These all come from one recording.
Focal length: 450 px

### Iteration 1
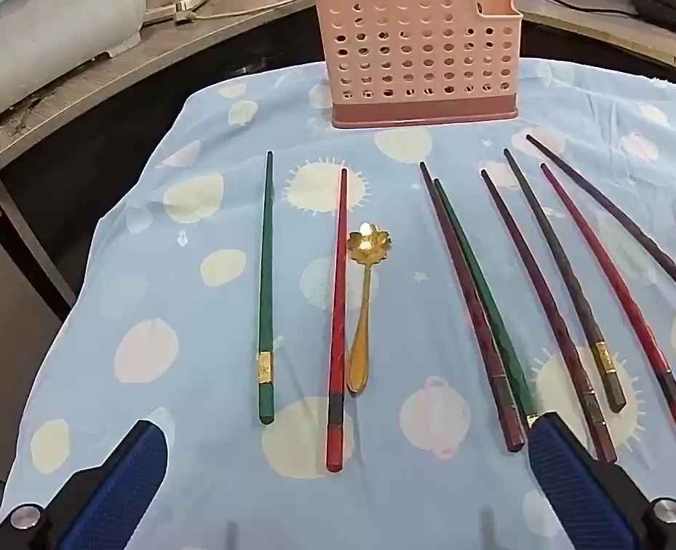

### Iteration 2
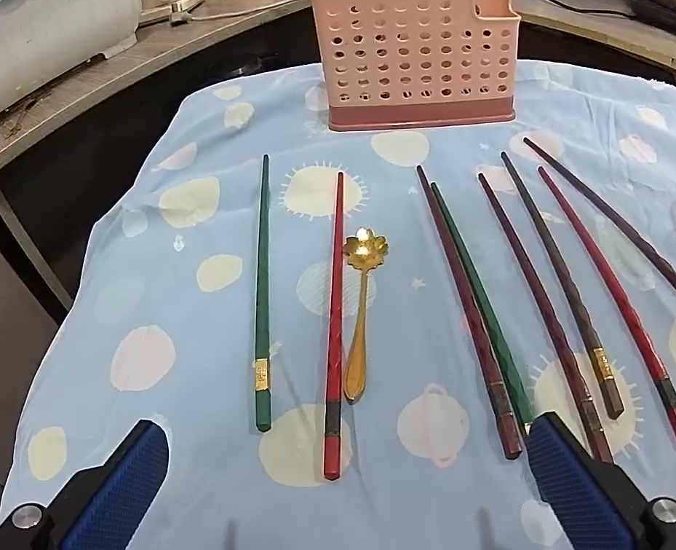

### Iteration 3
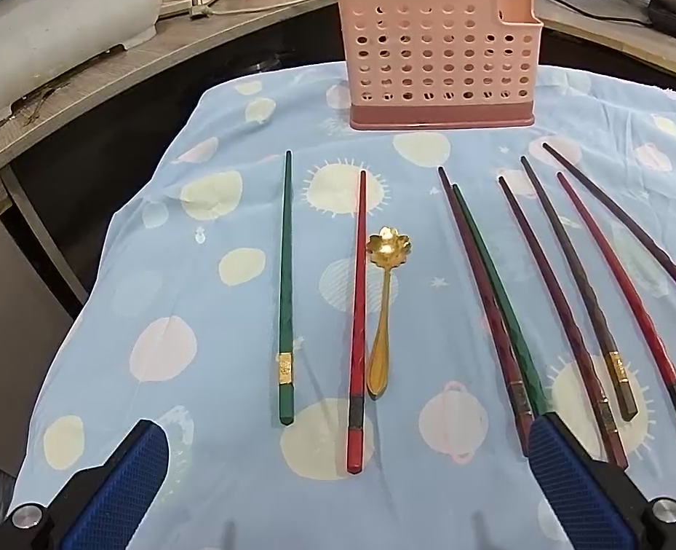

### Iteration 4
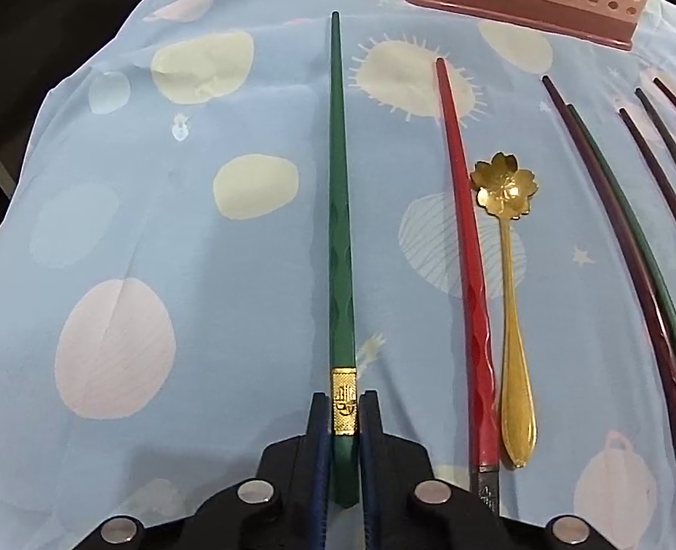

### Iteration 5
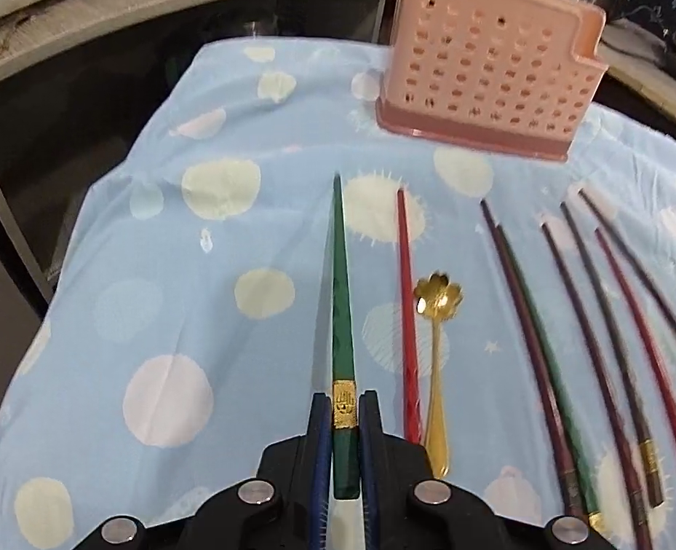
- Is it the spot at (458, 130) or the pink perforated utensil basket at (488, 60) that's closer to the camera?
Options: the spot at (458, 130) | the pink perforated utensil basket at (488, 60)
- the pink perforated utensil basket at (488, 60)
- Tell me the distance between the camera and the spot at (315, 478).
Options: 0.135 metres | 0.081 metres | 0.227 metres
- 0.081 metres
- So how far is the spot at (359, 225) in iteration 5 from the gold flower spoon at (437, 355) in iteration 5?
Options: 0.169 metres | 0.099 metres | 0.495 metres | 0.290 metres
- 0.099 metres
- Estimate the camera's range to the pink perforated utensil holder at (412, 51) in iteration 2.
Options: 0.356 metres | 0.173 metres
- 0.356 metres
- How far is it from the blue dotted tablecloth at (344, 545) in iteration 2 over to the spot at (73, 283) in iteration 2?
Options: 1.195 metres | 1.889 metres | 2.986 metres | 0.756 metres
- 0.756 metres
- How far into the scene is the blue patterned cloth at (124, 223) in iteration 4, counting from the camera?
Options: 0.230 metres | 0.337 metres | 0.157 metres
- 0.157 metres
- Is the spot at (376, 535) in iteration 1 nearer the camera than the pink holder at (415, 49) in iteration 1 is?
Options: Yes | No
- Yes
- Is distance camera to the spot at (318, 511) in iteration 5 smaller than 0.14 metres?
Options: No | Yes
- Yes
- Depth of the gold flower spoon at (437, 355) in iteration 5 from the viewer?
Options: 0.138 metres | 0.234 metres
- 0.234 metres
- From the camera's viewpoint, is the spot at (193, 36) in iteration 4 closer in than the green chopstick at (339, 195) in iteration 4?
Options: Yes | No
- No
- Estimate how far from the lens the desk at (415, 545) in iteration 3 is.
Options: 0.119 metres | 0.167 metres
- 0.167 metres
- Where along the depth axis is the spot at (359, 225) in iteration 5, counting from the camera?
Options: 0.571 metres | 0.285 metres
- 0.285 metres
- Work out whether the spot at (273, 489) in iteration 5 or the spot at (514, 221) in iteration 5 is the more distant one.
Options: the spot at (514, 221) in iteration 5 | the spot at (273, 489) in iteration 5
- the spot at (514, 221) in iteration 5
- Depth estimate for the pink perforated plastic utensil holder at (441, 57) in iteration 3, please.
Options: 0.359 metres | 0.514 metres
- 0.359 metres
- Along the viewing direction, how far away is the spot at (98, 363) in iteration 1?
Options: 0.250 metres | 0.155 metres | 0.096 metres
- 0.250 metres
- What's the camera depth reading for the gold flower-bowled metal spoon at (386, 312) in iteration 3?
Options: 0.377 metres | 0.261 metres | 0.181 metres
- 0.261 metres
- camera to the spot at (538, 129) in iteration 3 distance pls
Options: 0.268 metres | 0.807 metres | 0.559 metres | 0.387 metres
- 0.387 metres
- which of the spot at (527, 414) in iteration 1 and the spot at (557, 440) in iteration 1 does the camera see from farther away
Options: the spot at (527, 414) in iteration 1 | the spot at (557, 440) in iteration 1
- the spot at (527, 414) in iteration 1
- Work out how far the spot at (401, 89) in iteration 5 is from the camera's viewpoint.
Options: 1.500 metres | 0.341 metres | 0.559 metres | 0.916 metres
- 0.341 metres
